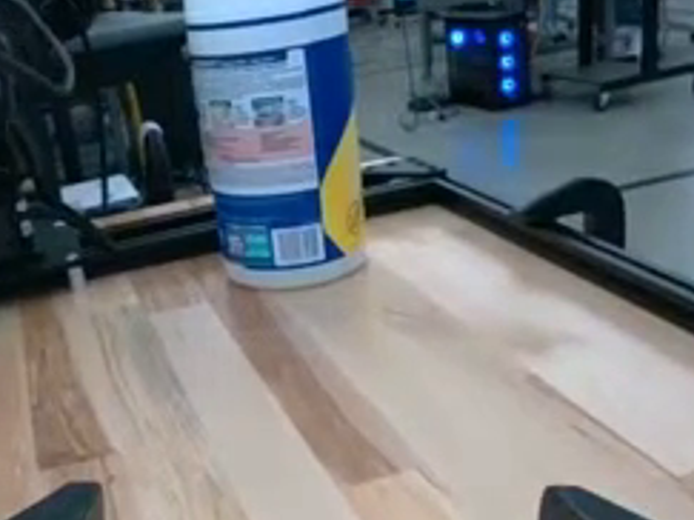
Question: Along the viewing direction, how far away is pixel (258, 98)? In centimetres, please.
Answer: 60.8

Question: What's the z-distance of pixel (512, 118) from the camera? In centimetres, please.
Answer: 488.1

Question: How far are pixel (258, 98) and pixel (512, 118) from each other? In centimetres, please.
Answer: 440.0

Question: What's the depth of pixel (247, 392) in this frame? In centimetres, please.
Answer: 50.5

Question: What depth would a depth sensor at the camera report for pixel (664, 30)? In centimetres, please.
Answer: 569.9

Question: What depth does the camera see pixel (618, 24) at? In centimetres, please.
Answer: 519.7

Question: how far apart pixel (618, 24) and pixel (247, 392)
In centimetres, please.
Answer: 507.4

